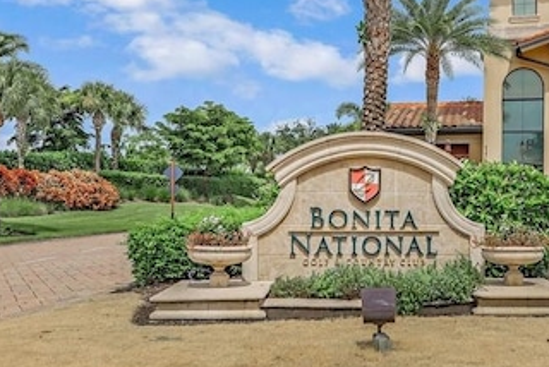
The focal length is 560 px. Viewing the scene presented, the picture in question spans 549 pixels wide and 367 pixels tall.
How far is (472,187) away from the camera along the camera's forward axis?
32.5 ft

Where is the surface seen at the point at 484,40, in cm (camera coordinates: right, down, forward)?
(879, -600, 2240)

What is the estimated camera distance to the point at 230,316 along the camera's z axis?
8.20m

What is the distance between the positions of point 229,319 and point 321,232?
2167 mm

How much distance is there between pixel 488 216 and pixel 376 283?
269 centimetres

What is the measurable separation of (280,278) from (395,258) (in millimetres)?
1938

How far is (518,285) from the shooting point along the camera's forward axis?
27.3 ft

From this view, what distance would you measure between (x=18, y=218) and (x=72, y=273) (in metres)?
22.7

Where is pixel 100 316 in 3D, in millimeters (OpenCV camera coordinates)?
(-2506, 1974, 8827)

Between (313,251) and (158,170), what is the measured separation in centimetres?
5152

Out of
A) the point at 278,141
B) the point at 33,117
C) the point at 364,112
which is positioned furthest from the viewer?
the point at 278,141

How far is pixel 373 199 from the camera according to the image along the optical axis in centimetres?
922

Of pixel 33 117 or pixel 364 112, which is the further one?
pixel 33 117

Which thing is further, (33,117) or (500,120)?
(33,117)

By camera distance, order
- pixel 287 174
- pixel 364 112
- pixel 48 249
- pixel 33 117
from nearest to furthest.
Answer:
pixel 287 174, pixel 364 112, pixel 48 249, pixel 33 117

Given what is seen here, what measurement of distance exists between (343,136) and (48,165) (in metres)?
45.5

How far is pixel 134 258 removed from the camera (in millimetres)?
10785

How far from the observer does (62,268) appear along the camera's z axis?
50.5ft

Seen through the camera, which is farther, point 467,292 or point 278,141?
point 278,141

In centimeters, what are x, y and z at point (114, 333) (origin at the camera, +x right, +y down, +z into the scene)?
(-202, 195, 769)

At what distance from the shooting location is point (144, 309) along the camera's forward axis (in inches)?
356

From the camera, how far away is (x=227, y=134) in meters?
56.9

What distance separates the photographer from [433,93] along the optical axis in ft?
76.5
